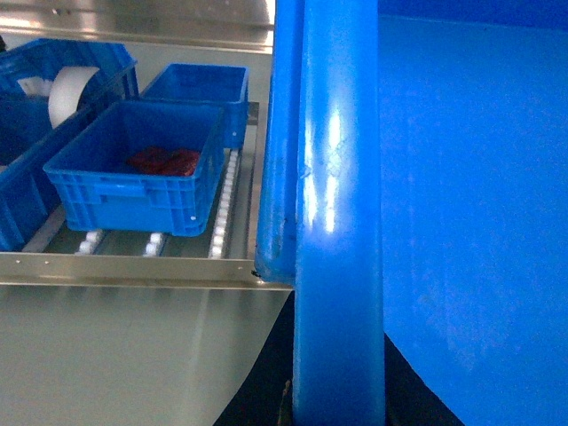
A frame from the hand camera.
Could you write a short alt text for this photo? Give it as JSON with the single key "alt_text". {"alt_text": "Close-up view past a large blue surface toward plastic bins resting on a metal frame with rails"}
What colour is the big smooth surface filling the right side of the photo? It is bright blue.
what is distance of the white tape roll seen at [71, 93] to the camera
Measure in centimetres. Format: JSON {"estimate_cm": 101.8}
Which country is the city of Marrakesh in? Marrakesh is in Morocco.
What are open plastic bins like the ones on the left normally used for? Storing and carrying items
